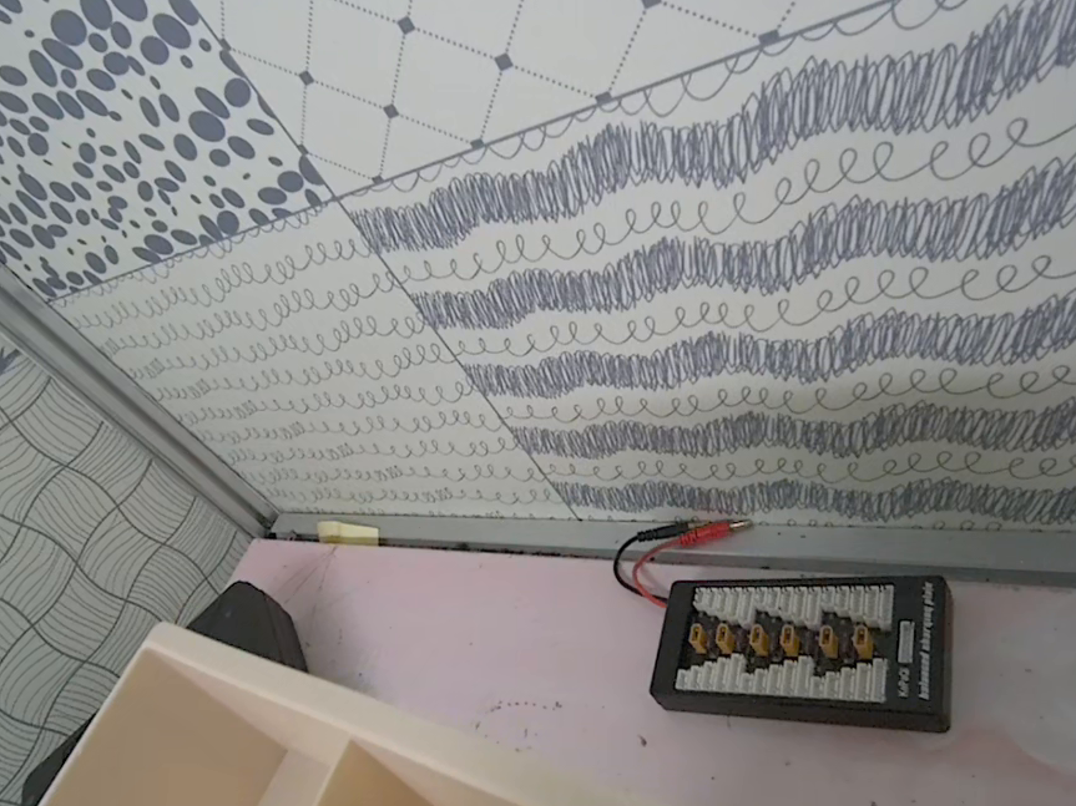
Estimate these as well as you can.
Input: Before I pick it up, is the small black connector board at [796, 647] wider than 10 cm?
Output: no
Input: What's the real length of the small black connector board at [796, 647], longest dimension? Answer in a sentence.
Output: The maximum extent of the small black connector board at [796, 647] is roughly 14.0 cm.
